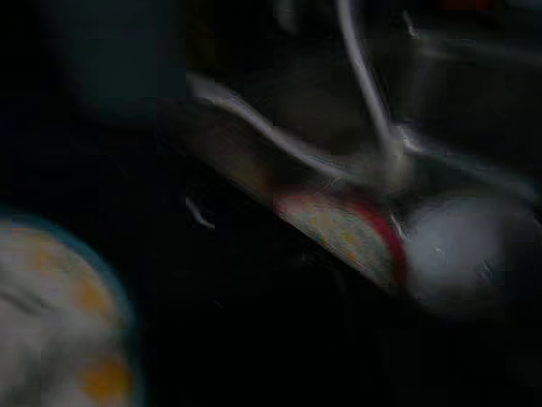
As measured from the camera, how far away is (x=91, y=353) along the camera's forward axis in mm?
166

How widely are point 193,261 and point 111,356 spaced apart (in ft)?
0.215

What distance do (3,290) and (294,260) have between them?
0.154 meters

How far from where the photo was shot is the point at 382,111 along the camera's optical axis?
34.8cm

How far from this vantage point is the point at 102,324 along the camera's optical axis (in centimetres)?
17.8

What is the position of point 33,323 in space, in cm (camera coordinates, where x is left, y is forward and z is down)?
(11.3, 17.8, 5.7)

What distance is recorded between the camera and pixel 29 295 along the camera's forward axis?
0.623ft

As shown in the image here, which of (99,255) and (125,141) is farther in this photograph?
(125,141)

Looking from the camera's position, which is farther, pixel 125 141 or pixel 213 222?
pixel 125 141

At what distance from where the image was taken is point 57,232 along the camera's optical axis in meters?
0.226

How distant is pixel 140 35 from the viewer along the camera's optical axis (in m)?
0.279

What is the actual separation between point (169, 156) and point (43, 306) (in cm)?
15.1

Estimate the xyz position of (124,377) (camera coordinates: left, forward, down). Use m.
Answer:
(0.062, 0.158, 0.074)

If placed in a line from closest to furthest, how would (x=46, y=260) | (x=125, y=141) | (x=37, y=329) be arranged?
1. (x=37, y=329)
2. (x=46, y=260)
3. (x=125, y=141)

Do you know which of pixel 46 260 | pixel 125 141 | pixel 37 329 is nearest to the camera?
pixel 37 329

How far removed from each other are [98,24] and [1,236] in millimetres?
163

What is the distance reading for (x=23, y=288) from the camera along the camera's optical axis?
193mm

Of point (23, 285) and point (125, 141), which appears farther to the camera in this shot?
point (125, 141)

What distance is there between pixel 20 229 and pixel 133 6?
17.3 cm

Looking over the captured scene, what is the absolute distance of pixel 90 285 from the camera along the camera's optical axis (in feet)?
0.644

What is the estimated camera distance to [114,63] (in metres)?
0.288

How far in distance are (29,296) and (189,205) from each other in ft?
0.343

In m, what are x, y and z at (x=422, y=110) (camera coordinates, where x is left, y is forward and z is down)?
(-0.223, 0.534, -0.137)
